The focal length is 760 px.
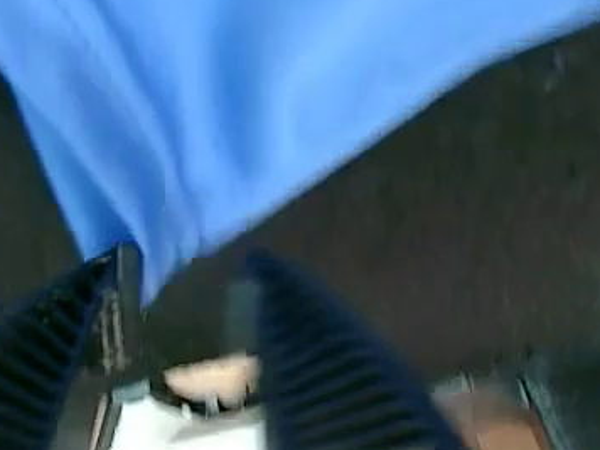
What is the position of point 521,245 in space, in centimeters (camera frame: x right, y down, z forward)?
(5.3, 0.5, 19.7)

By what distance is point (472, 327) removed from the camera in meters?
0.217

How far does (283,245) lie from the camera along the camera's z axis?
0.611 feet

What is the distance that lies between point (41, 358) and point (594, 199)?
0.451 ft

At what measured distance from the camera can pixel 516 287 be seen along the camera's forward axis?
0.683ft

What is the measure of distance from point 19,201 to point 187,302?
0.052m

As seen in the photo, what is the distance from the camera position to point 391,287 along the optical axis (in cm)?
20.2

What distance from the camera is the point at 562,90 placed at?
165mm

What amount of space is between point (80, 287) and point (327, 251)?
8.1cm

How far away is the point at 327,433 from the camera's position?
9.1cm

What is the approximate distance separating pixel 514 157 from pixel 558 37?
30mm

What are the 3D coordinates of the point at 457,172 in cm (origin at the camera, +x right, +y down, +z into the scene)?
(3.5, -1.2, 17.7)

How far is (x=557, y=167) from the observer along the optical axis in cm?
18.0

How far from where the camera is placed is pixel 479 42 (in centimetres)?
14.4

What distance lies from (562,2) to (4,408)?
117 mm

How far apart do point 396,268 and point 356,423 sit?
0.107m

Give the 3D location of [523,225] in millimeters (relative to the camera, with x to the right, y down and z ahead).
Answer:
(53, 0, 192)

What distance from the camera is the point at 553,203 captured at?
18.8cm
